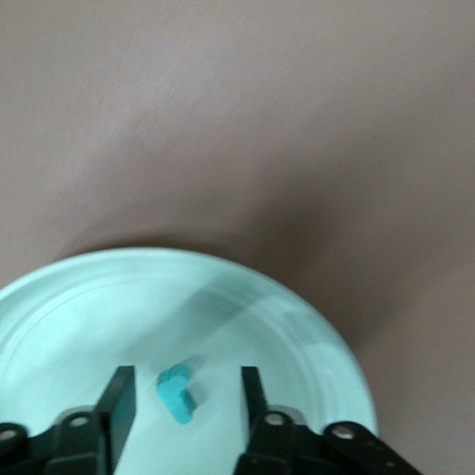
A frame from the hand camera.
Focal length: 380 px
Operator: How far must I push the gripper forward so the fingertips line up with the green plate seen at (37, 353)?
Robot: 1.0 centimetres in the pointing direction.
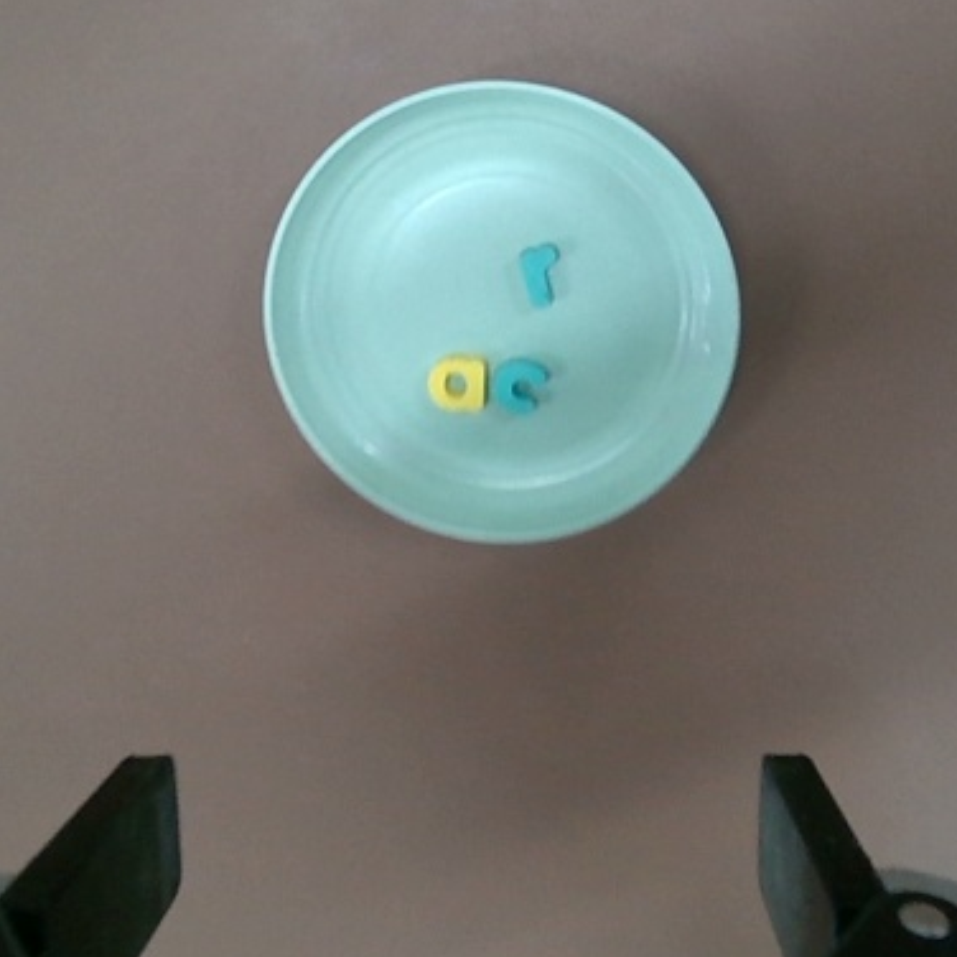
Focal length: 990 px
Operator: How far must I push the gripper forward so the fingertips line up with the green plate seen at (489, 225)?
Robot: 26.4 centimetres in the pointing direction.
